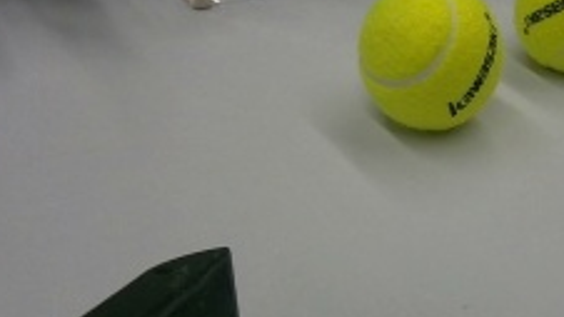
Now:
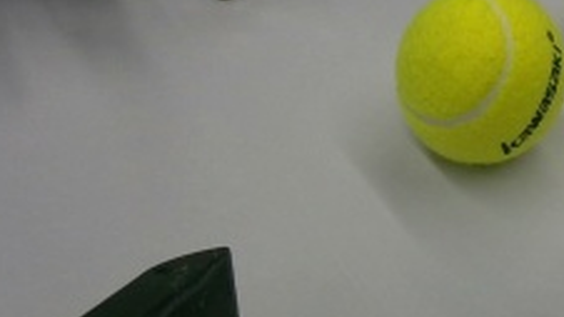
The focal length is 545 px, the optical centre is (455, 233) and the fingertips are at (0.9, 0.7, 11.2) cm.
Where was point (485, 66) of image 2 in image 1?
[434, 33]
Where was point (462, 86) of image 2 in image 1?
[416, 48]
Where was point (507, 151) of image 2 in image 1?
[454, 112]
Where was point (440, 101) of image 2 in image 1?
[397, 63]
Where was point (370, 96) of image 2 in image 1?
[334, 81]
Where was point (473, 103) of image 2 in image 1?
[425, 64]
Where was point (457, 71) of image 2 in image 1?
[412, 36]
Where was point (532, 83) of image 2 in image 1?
[474, 50]
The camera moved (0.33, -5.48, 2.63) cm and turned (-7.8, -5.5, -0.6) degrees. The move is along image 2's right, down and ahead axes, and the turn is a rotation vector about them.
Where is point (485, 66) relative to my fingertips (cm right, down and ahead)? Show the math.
Match in image 1: (434, 33)
Lens distortion: small
Corrected for the turn = (434, 33) rotated by (7.8, 5.5, 0.6) degrees = (489, -56)
Disparity in y = -56 - 66 = -122 px
Pixels from centre = -56 - 233 = -289 px
Depth = (focal length × move down - pixels from centre × move ahead) / disparity = (545 × (-5.48) - (-289) × 2.63) / (-122) = (-2986.6 - (-760.07)) / (-122) = -2226.53 / (-122) = 18.3 cm
Right of the camera = (x - centre x) × depth / focal length = (485 - 455) × 18.3 / 545 = 1.0 cm
Down from the camera = (y - centre y) × depth / focal length = (66 - 233) × 18.3 / 545 = -5.6 cm
Offset = (right, down, depth) - fingertips = (1.0, -5.6, 18.3) - (0.9, 0.7, 11.2) = (0.1, -6.3, 7.1) cm
Between the fingers? no
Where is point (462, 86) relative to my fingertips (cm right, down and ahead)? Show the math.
Match in image 1: (416, 48)
Lens distortion: small
Corrected for the turn = (416, 48) rotated by (7.8, 5.5, 0.6) degrees = (470, -39)
Disparity in y = -39 - 86 = -125 px
Pixels from centre = -39 - 233 = -272 px
Depth = (focal length × move down - pixels from centre × move ahead) / disparity = (545 × (-5.48) - (-272) × 2.63) / (-125) = (-2986.6 - (-715.36)) / (-125) = -2271.24 / (-125) = 18.2 cm
Right of the camera = (x - centre x) × depth / focal length = (462 - 455) × 18.2 / 545 = 0.2 cm
Down from the camera = (y - centre y) × depth / focal length = (86 - 233) × 18.2 / 545 = -4.9 cm
Offset = (right, down, depth) - fingertips = (0.2, -4.9, 18.2) - (0.9, 0.7, 11.2) = (-0.7, -5.6, 7.0) cm
Between the fingers? no
